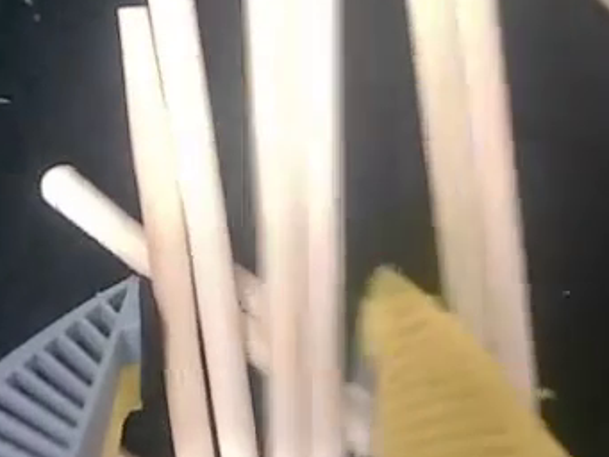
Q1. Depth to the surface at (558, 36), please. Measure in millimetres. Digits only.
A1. 127

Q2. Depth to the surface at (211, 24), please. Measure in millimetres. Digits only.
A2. 120

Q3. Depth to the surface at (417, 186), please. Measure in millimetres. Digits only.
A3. 127

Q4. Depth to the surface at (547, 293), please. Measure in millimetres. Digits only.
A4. 138

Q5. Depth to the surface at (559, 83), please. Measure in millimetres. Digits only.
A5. 129

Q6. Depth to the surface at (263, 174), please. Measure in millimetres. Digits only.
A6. 121

